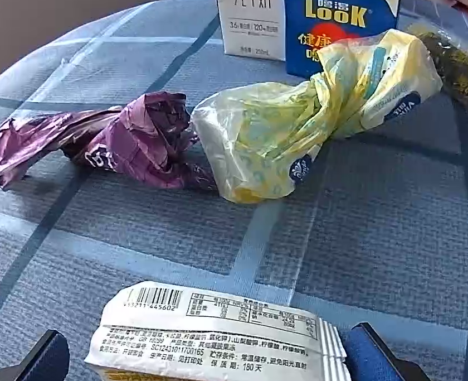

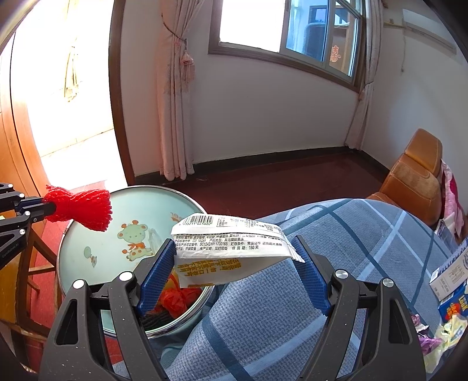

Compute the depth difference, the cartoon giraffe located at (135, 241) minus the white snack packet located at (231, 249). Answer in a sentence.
Relative to the camera, the cartoon giraffe located at (135, 241) is deeper than the white snack packet located at (231, 249) by 21.4 cm.
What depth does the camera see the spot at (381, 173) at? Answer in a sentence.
The distance between the lens and the spot at (381, 173) is 179.3 cm.
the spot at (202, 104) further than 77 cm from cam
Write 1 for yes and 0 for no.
1
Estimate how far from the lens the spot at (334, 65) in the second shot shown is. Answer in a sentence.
The z-distance from the camera to the spot at (334, 65) in the second shot shown is 131.3 cm.
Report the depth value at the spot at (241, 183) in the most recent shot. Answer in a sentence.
Relative to the camera, the spot at (241, 183) in the most recent shot sits at a depth of 136.5 cm.
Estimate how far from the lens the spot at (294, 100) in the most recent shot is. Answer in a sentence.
The spot at (294, 100) in the most recent shot appears at a camera distance of 129.0 cm.
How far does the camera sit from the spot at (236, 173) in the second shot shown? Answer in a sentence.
Along the camera's viewing axis, the spot at (236, 173) in the second shot shown is 145.3 cm out.
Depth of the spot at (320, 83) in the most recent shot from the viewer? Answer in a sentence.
Along the camera's viewing axis, the spot at (320, 83) in the most recent shot is 127.5 cm out.
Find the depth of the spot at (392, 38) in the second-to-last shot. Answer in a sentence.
The distance from the camera to the spot at (392, 38) in the second-to-last shot is 15.3 cm.
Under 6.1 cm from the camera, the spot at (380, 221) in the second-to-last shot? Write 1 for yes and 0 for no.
0
